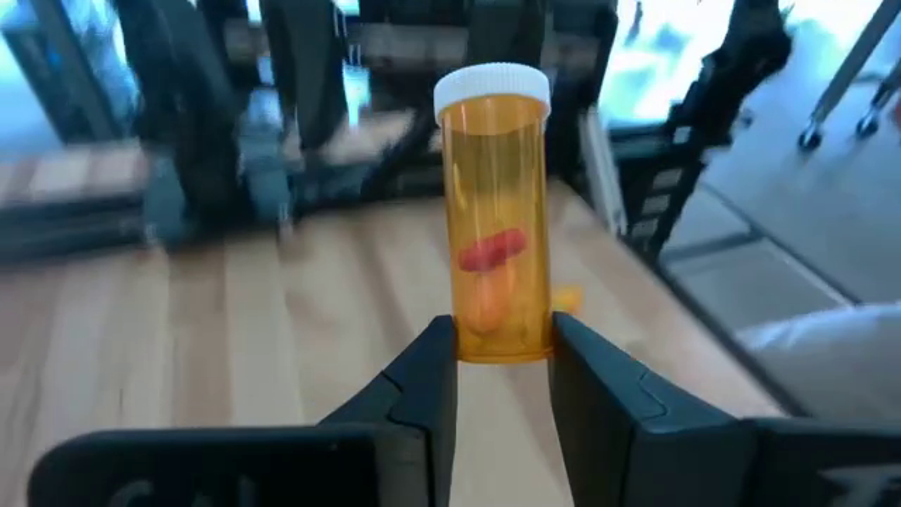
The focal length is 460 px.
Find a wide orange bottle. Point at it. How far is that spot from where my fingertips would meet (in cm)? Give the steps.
Where the fingertips would meet: pixel (497, 337), depth: about 11.0 cm
Wide orange bottle: pixel (493, 96), depth: about 9.7 cm
Forward = object depth - fingertip depth = 9.7 - 11.0 = -1.3 cm
Right of the fingertips: about -0.2 cm
Down from the fingertips: about -5.3 cm
Straight-line distance = sqrt(forward^2 + right^2 + down^2) = sqrt((-1.3)^2 + (-0.2)^2 + (-5.3)^2) = 5.5 cm
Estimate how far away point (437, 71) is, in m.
0.216
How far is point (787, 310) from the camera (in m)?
1.562
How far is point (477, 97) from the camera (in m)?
0.098
